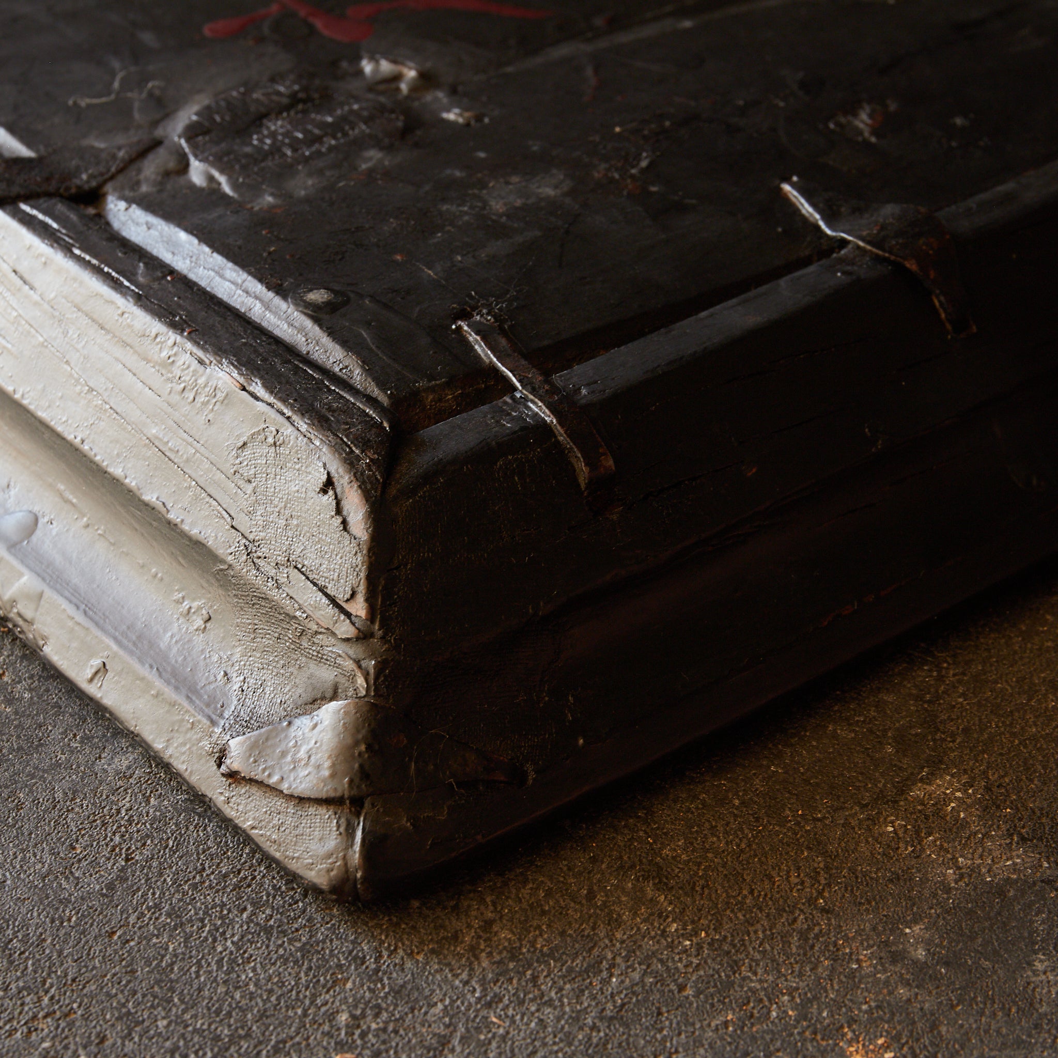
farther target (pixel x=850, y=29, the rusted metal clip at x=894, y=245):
pixel x=850, y=29
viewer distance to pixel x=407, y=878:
25.6 centimetres
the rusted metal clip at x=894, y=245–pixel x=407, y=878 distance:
12.7 centimetres
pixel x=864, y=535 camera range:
29.3 centimetres
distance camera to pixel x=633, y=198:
30.6 centimetres
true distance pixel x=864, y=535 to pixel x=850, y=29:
12.8 centimetres
